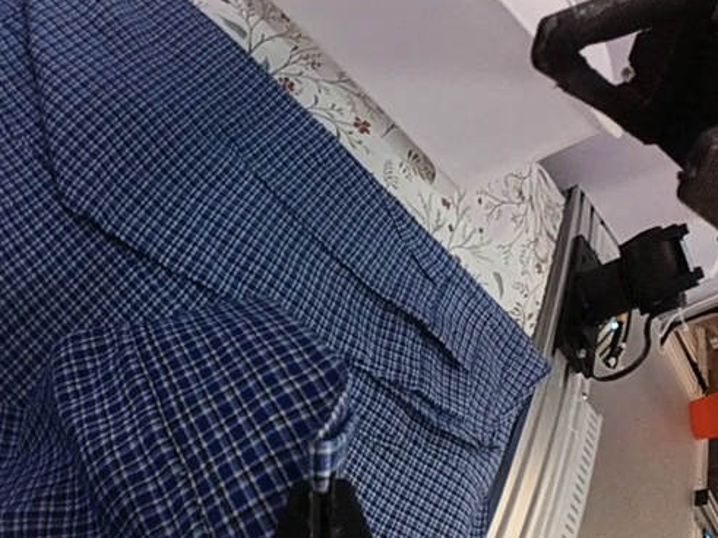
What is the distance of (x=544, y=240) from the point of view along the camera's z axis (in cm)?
55.1

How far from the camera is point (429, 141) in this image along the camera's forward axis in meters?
0.410

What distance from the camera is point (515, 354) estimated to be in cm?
41.3

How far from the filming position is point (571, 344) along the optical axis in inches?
19.20

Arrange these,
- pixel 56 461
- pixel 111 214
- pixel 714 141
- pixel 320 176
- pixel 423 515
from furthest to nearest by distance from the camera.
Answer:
pixel 320 176 > pixel 423 515 > pixel 111 214 > pixel 56 461 > pixel 714 141

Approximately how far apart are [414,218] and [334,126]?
0.101 metres

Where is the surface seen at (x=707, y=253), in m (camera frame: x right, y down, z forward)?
(0.349, -0.011, 0.418)

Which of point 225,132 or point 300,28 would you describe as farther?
point 300,28

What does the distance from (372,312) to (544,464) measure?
22.9 centimetres

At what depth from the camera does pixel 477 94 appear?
1.174 ft

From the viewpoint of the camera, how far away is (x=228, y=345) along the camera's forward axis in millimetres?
141

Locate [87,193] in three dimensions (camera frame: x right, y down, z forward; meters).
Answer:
(-0.138, -0.038, 0.226)

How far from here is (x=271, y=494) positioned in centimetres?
11.0

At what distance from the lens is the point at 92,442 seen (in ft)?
0.421

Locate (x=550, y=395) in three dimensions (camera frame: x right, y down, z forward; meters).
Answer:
(0.185, 0.122, 0.449)

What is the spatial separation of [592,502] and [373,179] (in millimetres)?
387

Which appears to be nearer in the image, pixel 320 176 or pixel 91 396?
pixel 91 396

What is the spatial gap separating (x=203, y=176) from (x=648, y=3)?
0.811 feet

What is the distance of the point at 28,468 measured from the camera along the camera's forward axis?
149 mm

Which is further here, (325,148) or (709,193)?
(325,148)

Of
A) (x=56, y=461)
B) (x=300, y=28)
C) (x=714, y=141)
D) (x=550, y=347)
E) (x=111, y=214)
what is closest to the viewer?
(x=714, y=141)

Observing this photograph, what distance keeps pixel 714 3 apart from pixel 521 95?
0.720 ft

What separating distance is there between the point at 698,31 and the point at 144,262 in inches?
10.67
